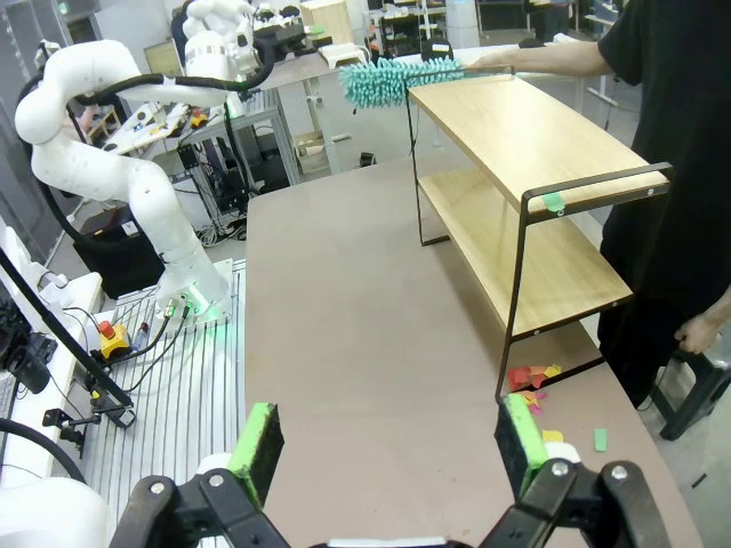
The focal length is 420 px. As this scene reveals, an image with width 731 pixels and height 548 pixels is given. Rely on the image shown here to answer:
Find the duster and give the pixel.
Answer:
(396, 78)

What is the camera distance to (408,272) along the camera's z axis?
805 millimetres

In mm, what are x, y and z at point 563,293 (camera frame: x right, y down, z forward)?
(259, 11, 468)

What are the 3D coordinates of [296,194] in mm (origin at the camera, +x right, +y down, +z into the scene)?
(-159, -255, 1148)

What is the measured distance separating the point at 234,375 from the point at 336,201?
49.9 centimetres

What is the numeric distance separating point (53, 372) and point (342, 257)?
0.822m

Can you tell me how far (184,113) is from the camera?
7.199 ft

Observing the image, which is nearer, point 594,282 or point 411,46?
point 594,282

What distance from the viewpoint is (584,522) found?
0.083m

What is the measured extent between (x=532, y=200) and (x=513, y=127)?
6.30 inches

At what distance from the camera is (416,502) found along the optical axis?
49.5 cm

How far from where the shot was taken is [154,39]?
10.076 ft

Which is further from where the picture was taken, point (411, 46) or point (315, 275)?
point (411, 46)

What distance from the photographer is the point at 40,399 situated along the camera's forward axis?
2.688ft

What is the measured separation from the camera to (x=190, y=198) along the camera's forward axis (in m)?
2.475

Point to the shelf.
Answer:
[520, 160]

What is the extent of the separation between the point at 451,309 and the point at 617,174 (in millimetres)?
415

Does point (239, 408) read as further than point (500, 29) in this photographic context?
No

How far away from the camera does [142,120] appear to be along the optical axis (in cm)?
236.6
